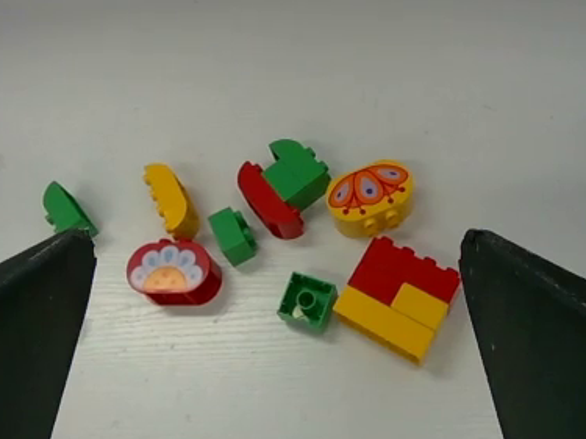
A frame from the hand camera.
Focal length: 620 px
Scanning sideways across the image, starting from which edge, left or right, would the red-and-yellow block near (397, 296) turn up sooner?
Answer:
right
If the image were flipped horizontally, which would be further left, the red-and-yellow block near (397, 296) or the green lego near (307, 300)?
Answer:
the red-and-yellow block
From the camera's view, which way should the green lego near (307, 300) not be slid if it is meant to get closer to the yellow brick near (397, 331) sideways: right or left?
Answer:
left
